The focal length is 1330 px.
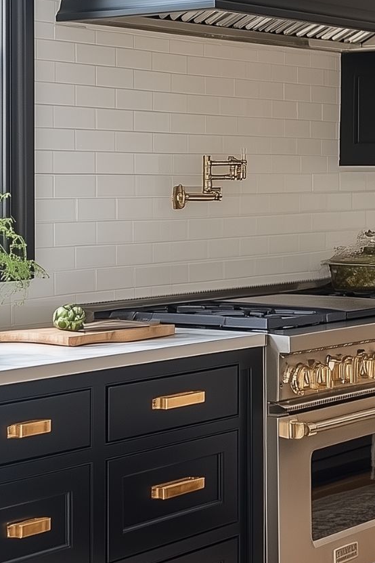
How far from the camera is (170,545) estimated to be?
3.47 metres

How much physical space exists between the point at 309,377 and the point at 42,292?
0.81m

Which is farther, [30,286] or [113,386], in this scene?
[30,286]

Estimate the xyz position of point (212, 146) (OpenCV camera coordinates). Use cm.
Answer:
(8, -45, 446)

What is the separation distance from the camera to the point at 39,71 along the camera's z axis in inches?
151

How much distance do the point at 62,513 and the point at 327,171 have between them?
2.23 meters

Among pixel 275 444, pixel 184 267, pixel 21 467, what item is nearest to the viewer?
pixel 21 467

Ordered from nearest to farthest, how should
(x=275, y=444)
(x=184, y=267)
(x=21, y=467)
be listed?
(x=21, y=467)
(x=275, y=444)
(x=184, y=267)

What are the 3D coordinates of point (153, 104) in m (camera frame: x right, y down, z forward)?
(-0.11, -0.56, 4.22)

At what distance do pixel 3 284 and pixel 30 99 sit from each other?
1.73 feet

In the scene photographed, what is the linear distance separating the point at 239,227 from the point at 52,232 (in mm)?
897

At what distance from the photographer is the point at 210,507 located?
359cm

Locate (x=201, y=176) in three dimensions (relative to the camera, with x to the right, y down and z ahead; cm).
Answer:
(5, -35, 443)

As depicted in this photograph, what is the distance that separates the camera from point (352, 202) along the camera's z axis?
16.9ft

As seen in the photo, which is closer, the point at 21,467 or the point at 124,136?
the point at 21,467

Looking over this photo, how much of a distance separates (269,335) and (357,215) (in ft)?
5.17

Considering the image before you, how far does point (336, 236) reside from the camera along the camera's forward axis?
16.6 feet

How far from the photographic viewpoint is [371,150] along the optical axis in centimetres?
500

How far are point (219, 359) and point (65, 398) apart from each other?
0.57 meters

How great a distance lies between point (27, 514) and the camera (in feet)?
10.1

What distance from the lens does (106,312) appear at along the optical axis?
3921 millimetres

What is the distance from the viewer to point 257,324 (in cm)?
374

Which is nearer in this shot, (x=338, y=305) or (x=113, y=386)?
(x=113, y=386)
